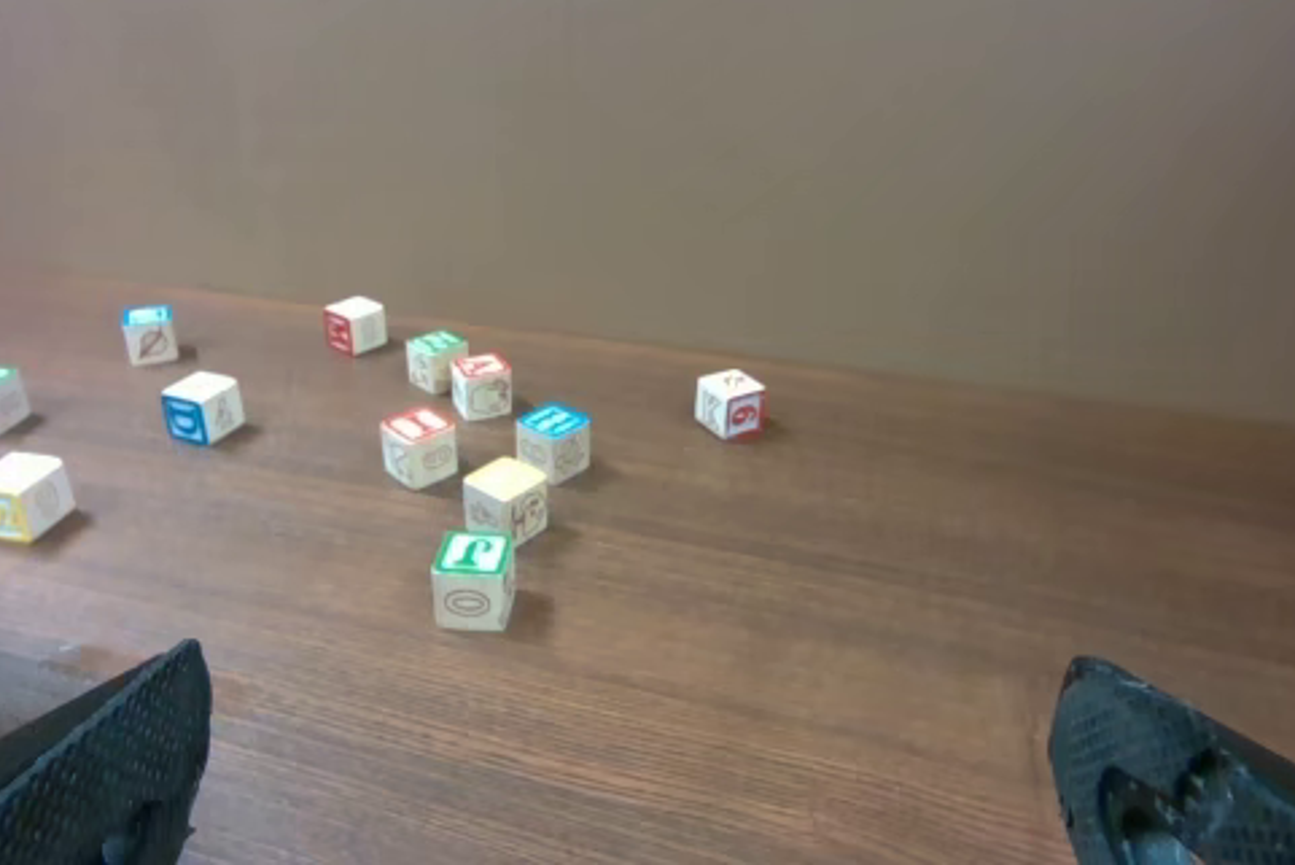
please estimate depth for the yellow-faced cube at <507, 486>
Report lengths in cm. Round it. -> approximately 42 cm
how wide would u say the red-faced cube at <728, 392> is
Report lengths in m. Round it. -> approximately 0.04 m
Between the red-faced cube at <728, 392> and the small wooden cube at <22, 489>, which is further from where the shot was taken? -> the red-faced cube
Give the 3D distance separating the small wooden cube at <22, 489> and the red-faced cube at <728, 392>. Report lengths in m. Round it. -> approximately 0.36 m
